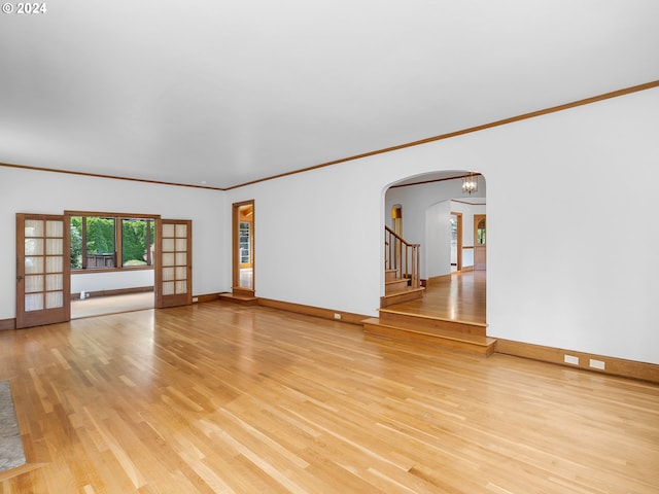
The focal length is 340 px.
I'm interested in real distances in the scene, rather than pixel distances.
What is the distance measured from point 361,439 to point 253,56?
3041 mm

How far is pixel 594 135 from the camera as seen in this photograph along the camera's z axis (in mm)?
3637

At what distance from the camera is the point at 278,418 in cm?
278

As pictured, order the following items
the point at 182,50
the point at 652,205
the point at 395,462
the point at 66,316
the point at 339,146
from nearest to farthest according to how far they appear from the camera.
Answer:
1. the point at 395,462
2. the point at 182,50
3. the point at 652,205
4. the point at 339,146
5. the point at 66,316

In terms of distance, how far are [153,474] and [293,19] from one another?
120 inches

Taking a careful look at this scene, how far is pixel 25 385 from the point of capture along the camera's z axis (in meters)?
3.49

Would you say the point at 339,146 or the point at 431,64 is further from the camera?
the point at 339,146

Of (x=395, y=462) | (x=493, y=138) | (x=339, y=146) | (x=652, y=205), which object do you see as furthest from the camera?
(x=339, y=146)

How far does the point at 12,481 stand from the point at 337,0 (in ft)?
11.6

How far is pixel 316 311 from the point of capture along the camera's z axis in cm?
669

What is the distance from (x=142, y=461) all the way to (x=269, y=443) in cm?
82

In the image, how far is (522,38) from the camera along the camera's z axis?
2.54 metres

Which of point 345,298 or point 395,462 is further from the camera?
point 345,298

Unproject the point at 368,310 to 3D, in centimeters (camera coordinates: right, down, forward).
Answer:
(66, 109, 588)

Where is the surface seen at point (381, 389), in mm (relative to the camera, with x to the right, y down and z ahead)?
(505, 1384, 3316)

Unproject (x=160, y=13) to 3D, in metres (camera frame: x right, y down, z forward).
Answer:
(-1.08, -1.49, 2.18)

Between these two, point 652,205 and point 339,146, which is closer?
point 652,205

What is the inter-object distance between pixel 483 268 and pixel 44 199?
13383 millimetres

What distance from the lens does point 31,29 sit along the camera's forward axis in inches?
91.1

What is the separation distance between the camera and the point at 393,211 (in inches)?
379

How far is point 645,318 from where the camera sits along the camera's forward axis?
3.38 meters

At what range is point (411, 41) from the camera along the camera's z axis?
256cm

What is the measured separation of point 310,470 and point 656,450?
2339 mm
